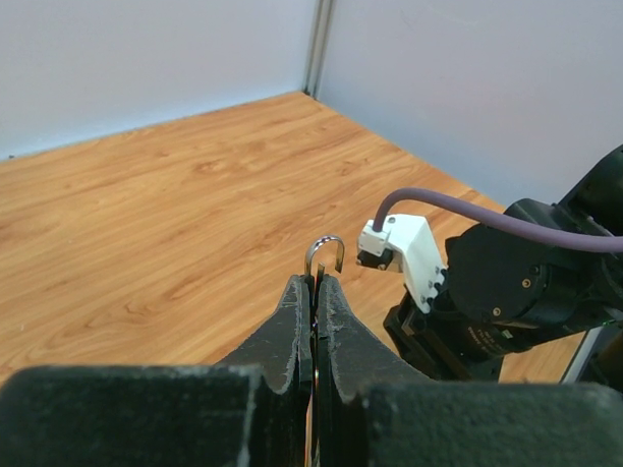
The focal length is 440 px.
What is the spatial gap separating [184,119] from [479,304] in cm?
68.2

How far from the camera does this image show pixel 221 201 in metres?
0.62

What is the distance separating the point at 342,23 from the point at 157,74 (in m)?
0.41

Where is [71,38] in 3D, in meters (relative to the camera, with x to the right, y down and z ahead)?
(-0.333, -0.272, 0.611)

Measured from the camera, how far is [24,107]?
616mm

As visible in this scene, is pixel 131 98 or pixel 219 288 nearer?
pixel 219 288

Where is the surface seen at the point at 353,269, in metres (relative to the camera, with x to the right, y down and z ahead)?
(0.055, 0.046, 0.568)

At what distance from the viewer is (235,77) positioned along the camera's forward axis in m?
0.86

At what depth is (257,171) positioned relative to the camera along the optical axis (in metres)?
0.70

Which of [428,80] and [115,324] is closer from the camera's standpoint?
[115,324]

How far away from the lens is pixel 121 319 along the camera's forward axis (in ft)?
1.47

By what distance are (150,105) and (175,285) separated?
40.1 cm

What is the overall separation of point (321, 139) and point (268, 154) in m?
0.12

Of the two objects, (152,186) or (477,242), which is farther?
(152,186)

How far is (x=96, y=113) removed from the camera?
2.276 ft

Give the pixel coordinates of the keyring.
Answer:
(324, 248)

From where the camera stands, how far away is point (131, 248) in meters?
0.53

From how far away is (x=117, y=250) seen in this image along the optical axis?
51.8 centimetres
